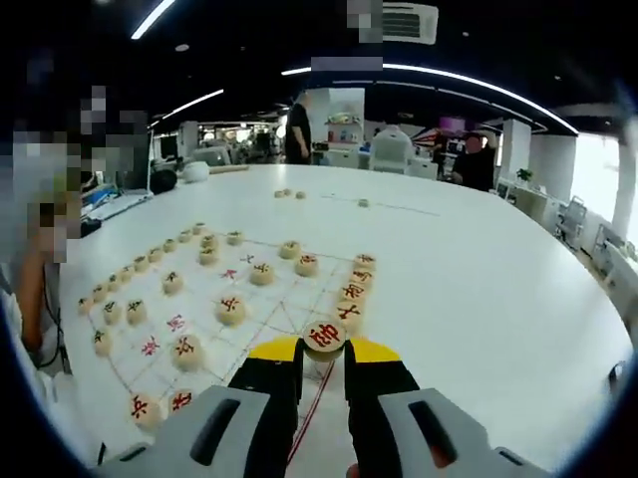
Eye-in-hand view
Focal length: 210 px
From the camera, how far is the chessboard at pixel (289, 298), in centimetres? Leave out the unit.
19.4
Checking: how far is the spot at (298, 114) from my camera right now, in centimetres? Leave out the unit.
232.4
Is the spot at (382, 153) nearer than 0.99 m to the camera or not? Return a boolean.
false
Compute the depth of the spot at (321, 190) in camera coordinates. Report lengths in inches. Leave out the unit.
22.9
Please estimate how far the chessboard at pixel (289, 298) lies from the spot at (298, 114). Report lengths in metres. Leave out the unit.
2.724
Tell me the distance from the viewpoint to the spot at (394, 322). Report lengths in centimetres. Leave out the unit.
16.6
